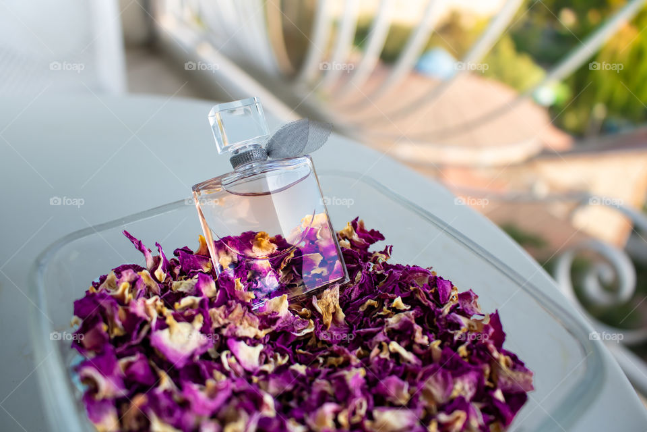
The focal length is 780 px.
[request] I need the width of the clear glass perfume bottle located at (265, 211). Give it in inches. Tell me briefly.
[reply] Around 1.2 inches, I'd say.
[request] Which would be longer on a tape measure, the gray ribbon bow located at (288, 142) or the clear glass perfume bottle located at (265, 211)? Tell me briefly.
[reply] The bigger one is the clear glass perfume bottle.
